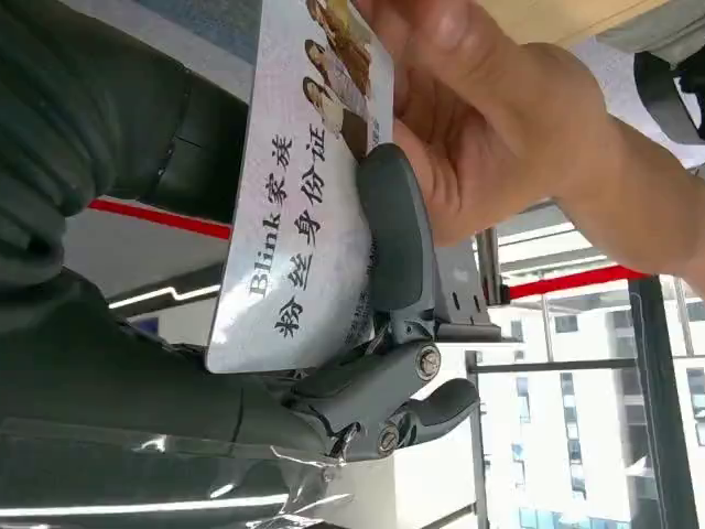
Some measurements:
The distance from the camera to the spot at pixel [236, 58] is 1.78 m.
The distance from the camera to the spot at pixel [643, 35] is 0.70 m.
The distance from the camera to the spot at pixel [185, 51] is 1.75 m.
